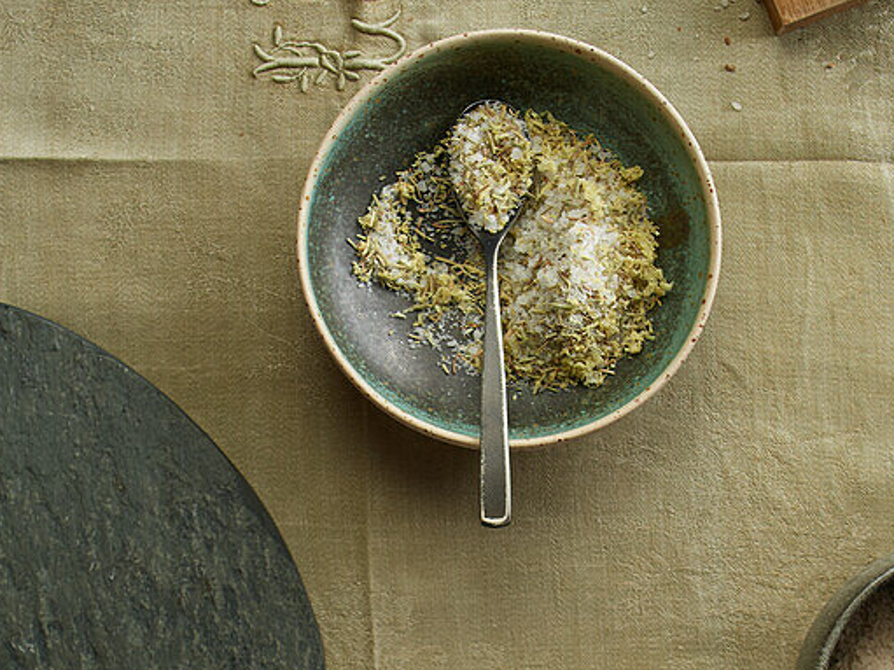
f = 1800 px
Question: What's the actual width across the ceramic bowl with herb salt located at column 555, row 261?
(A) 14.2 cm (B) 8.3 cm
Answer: (A)

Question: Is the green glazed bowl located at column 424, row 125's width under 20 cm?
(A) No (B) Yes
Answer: (B)

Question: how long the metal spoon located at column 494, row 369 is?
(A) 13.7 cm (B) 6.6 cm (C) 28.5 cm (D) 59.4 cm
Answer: (A)

